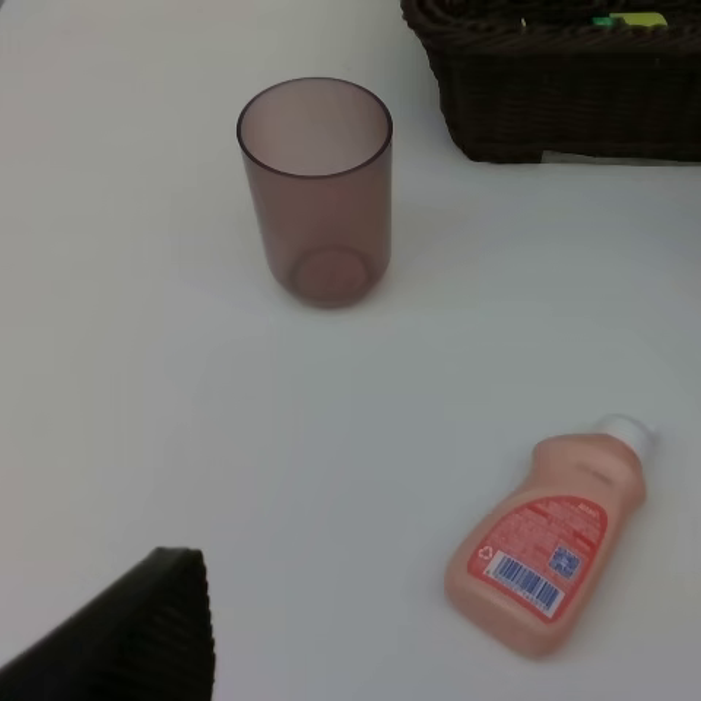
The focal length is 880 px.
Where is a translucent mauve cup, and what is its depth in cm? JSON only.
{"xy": [317, 190], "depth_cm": 38.5}
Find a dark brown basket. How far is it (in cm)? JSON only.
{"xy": [649, 89], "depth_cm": 47.8}
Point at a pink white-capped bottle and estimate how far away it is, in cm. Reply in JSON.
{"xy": [551, 538], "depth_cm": 36.3}
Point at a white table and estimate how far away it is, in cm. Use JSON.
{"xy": [123, 437], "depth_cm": 41.5}
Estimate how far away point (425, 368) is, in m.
0.446
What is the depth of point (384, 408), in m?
0.432
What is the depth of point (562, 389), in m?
0.443
